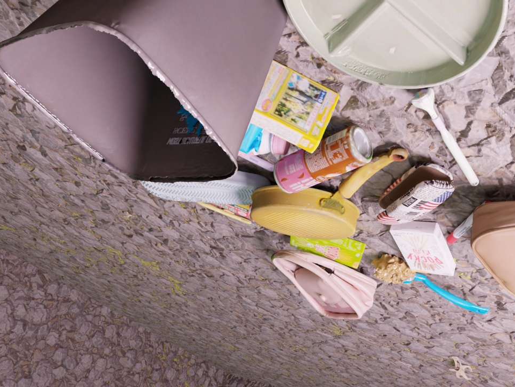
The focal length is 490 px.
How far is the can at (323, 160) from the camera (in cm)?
72.0
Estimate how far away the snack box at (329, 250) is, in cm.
103.7
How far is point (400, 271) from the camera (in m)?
0.988
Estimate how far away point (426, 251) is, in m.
0.899
